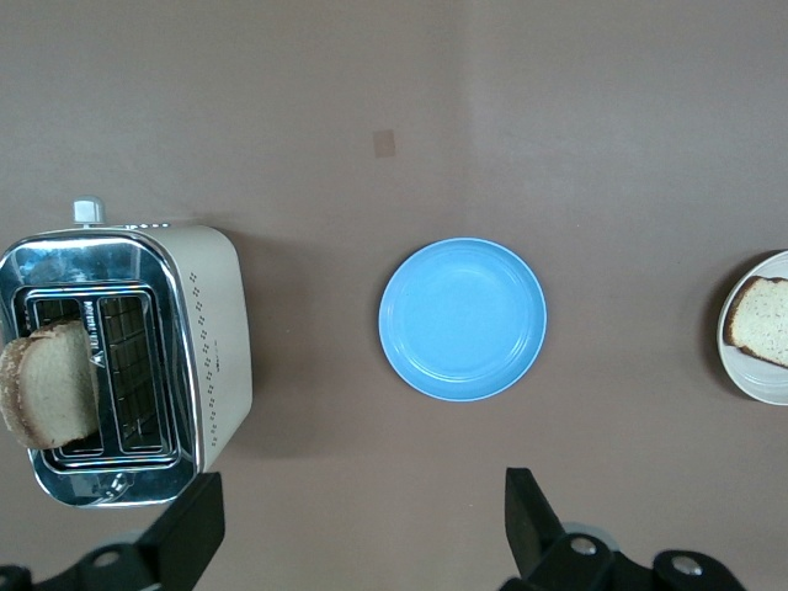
Check which of the toaster and the plate at (x=463, y=310) is farther from the camera. Answer in JSON.
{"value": "plate"}
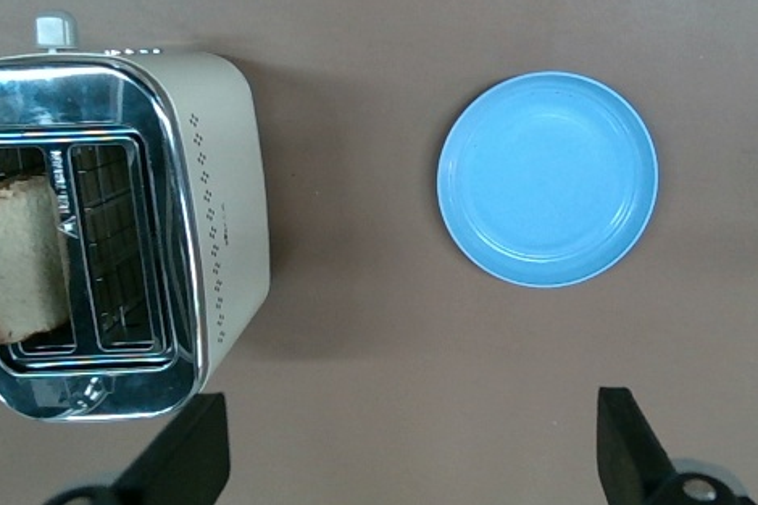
Check which of the plate at (x=545, y=168) and the toaster is farther from the camera. Answer in JSON.
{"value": "plate"}
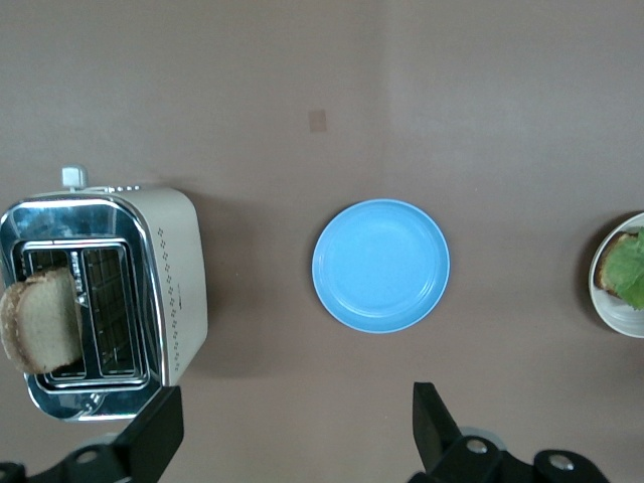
Check which of the toaster and the plate at (x=380, y=256) is farther from the camera. Answer in JSON.
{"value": "plate"}
